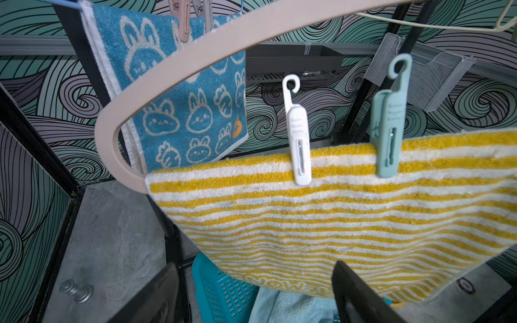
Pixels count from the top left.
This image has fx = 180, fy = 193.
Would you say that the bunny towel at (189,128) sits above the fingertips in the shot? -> Yes
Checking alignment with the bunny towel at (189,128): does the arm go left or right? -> Left
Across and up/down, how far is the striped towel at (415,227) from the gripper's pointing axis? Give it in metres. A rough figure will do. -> Right by 0.14 m; down by 0.03 m
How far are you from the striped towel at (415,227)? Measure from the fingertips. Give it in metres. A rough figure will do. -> Around 0.16 m
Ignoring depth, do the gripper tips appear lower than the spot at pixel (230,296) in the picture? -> No
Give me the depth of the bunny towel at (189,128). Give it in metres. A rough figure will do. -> Around 0.30 m
